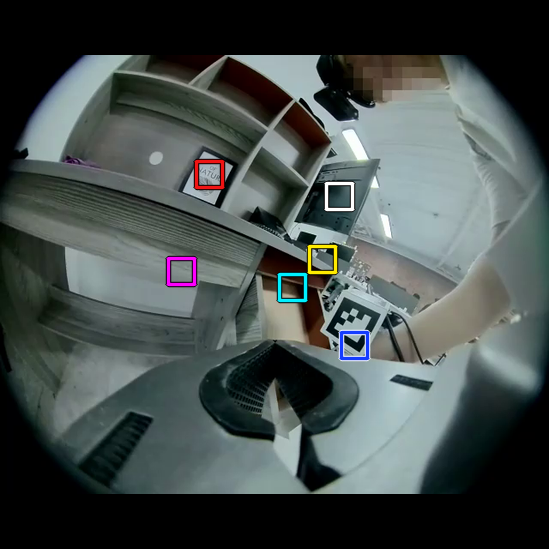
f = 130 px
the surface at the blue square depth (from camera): 12.5 centimetres.
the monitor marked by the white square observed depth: 85.8 centimetres.
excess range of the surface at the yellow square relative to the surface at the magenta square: 243.3 centimetres.
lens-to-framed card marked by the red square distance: 36.1 centimetres.
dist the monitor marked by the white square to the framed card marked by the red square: 91.8 centimetres.
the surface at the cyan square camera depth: 32.9 centimetres.
